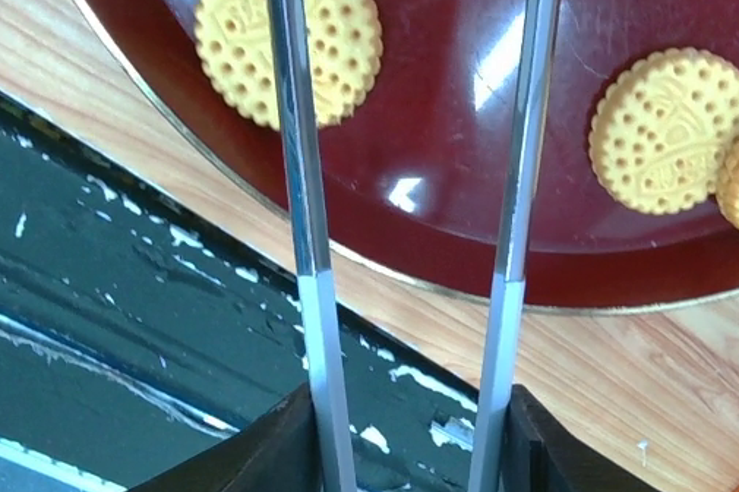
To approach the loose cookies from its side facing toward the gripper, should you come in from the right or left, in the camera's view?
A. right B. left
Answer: B
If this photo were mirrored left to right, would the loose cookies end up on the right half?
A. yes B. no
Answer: B
